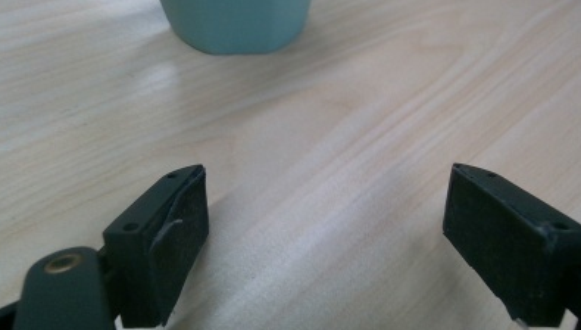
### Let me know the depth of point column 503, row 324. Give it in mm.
98

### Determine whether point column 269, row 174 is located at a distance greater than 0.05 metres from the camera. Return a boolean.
true

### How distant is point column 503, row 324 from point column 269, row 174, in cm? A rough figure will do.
9

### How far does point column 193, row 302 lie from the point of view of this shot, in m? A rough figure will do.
0.09

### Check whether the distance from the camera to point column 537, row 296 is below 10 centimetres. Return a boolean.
true

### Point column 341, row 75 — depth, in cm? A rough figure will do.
15

